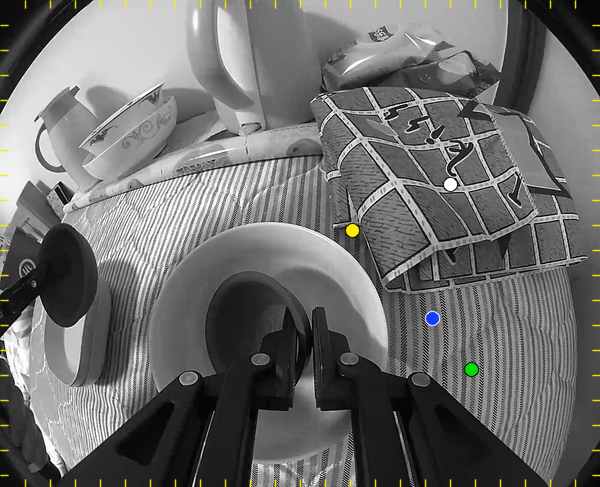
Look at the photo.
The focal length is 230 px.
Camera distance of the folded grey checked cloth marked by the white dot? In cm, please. 13.9 cm
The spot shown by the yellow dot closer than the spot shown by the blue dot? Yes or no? No
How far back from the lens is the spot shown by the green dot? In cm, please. 11.6 cm
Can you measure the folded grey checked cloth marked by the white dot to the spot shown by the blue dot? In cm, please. 9.8 cm
